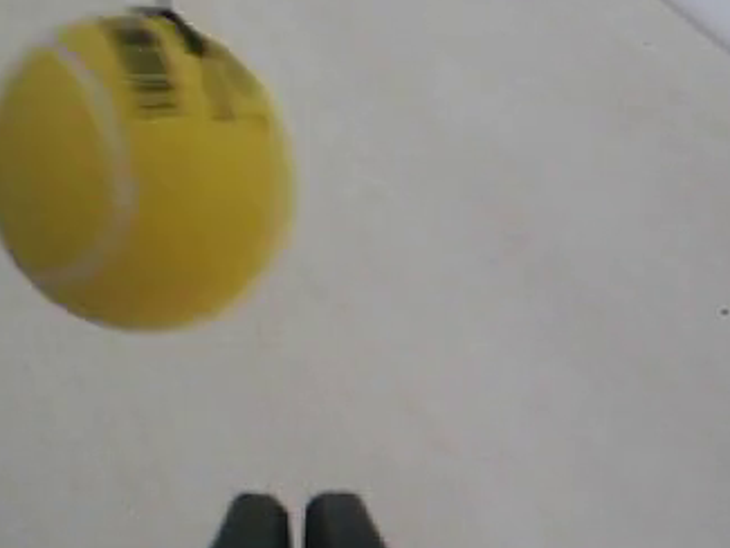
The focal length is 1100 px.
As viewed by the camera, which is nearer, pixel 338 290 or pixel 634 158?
pixel 338 290

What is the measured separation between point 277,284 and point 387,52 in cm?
18.8

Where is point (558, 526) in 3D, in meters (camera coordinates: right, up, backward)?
(0.059, -0.078, -0.344)

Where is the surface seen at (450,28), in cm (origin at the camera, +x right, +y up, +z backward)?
(4.4, 12.9, -58.2)

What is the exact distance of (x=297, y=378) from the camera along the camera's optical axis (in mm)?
373

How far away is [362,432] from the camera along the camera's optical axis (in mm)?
359

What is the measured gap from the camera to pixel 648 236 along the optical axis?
1.528ft

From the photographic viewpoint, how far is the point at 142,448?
13.38 inches

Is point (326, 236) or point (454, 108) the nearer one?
point (326, 236)

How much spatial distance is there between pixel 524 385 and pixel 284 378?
0.084 m

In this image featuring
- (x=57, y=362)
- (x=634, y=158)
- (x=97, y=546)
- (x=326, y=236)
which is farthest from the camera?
(x=634, y=158)

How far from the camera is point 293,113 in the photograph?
19.54 inches

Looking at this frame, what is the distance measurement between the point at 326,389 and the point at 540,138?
0.198m

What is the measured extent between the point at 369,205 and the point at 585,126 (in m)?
0.131

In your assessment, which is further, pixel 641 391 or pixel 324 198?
pixel 324 198

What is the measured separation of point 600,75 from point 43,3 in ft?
0.914

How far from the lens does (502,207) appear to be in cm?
46.7

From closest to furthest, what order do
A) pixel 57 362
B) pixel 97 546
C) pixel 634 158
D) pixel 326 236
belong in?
pixel 97 546
pixel 57 362
pixel 326 236
pixel 634 158

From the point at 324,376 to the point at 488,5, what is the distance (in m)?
0.307

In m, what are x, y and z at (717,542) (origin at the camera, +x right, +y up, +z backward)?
(0.109, -0.083, -0.350)

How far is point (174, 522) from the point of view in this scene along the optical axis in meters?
0.321

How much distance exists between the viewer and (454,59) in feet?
1.829

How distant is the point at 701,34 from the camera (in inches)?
24.44
